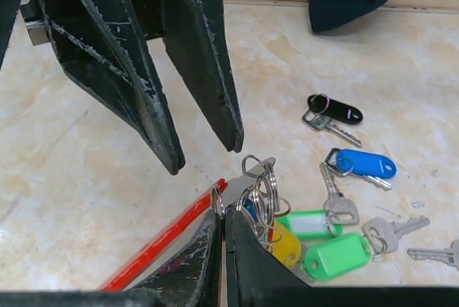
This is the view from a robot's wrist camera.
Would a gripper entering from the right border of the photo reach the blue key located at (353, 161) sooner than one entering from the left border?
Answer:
yes
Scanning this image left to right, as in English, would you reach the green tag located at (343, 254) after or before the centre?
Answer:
after
